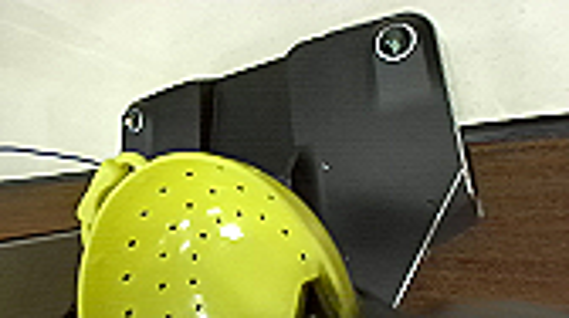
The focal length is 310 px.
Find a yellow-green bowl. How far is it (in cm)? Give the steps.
Pixel: (204, 245)
Endpoints: (82, 235), (326, 235)
Size in the image = 326 - 82 = 244 px
True size ≈ 11.0 cm
Distance from the camera = focal length * true size / size in the image = 310 * 11.0 / 244 = 14.0 cm
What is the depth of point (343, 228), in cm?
42.1
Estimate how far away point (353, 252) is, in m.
0.408
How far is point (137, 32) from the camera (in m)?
0.982
